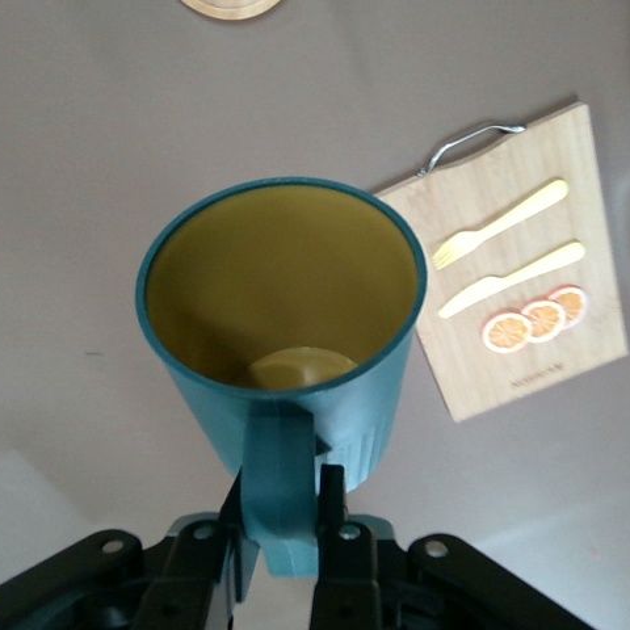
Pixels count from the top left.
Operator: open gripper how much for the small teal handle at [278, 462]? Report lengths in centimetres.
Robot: 1.8 centimetres
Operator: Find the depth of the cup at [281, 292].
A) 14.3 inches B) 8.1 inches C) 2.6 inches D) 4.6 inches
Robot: B
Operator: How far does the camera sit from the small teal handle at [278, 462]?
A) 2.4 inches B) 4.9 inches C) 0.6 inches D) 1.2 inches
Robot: B
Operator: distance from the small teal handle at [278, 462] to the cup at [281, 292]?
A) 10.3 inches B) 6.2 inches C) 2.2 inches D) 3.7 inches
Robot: D
